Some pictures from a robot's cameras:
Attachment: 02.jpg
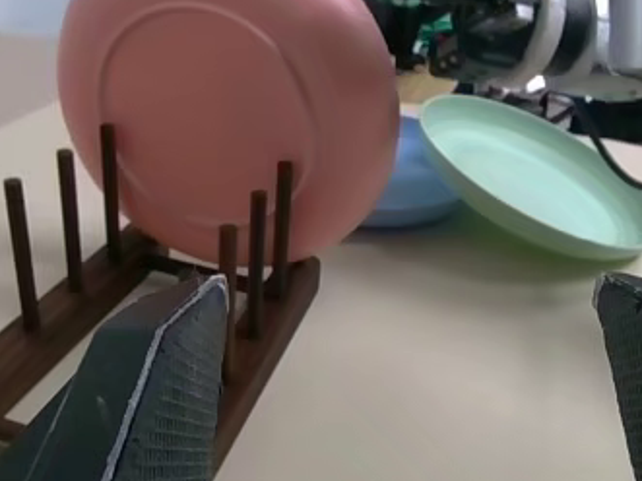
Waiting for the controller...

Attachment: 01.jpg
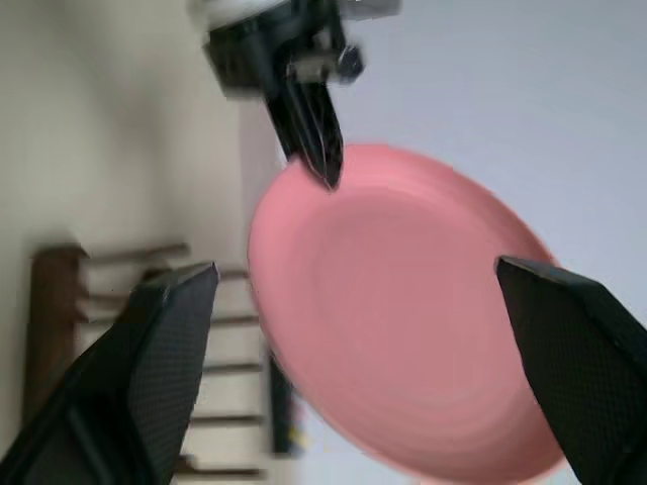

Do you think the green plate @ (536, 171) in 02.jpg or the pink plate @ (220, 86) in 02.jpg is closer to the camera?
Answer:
The pink plate
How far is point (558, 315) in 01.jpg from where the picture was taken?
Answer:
76 mm
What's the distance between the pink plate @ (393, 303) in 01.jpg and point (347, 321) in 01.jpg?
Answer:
30 mm
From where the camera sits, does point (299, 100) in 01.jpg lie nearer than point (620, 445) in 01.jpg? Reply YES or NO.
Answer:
NO
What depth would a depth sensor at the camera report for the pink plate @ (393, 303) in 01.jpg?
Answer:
218 mm
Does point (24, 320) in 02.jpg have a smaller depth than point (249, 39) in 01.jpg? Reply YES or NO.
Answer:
NO
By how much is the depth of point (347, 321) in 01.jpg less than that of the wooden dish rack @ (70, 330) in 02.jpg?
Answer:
175 mm
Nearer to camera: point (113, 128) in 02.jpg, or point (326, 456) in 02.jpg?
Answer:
Point (326, 456) in 02.jpg
